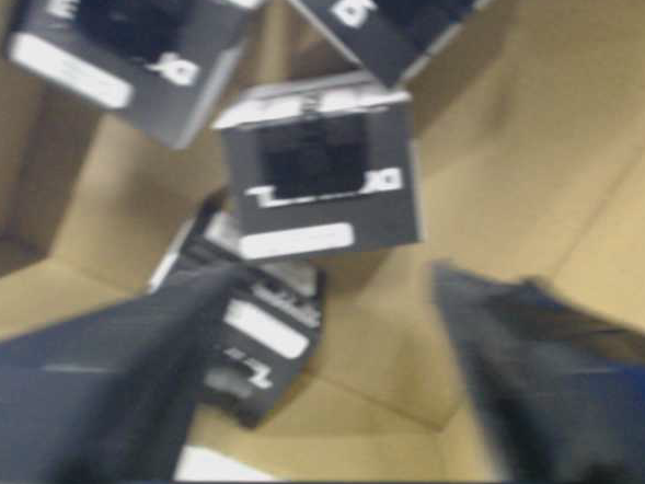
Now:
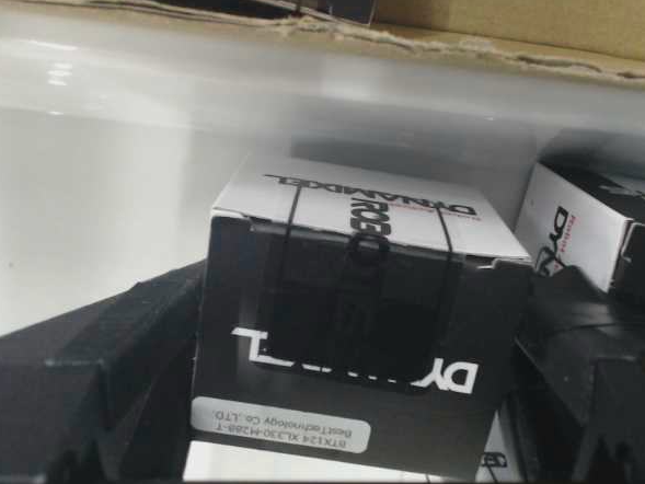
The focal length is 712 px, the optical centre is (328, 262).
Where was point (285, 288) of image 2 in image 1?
moved
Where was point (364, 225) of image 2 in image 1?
moved
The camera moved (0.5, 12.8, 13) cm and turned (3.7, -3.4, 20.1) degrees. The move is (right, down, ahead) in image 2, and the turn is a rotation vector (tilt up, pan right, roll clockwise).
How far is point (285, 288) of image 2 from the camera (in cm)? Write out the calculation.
Match in image 1: it moved, so can't triangulate
Estimated depth ≈ 11.7 cm
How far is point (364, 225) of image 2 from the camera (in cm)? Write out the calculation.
Match in image 1: it moved, so can't triangulate
Estimated depth ≈ 11.9 cm
